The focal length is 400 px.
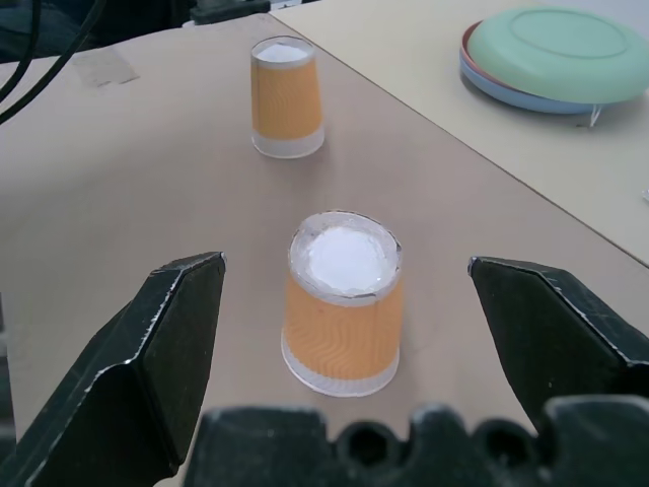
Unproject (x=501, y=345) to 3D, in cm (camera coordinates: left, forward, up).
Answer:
(-4.1, 8.8, -2.3)

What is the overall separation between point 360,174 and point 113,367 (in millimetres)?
321

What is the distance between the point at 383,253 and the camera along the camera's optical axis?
0.193m

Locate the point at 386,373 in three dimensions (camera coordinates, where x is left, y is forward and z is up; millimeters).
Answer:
(-38, 223, -73)

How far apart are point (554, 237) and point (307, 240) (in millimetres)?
218

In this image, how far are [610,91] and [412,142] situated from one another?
7.98 inches

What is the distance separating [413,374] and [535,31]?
0.418 meters

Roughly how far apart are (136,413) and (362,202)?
0.287 meters

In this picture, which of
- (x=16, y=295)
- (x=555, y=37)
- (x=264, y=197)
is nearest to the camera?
(x=16, y=295)

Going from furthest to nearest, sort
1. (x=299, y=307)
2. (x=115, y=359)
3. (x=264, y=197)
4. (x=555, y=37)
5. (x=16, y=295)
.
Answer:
(x=555, y=37)
(x=264, y=197)
(x=16, y=295)
(x=299, y=307)
(x=115, y=359)

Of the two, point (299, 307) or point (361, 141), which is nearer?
point (299, 307)

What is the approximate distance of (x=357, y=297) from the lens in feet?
0.593

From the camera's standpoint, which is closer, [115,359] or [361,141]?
[115,359]

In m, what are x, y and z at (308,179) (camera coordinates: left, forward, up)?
(0.009, 0.355, 0.056)

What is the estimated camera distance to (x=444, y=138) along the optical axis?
400 mm

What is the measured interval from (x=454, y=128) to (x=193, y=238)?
285 millimetres

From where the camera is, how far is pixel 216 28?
23.84 inches

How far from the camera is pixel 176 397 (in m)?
0.067

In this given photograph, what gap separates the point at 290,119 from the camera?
0.357 m

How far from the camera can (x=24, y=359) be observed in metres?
0.236

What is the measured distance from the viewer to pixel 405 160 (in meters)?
0.374

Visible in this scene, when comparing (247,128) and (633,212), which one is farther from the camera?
(247,128)

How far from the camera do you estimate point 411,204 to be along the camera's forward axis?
1.090ft
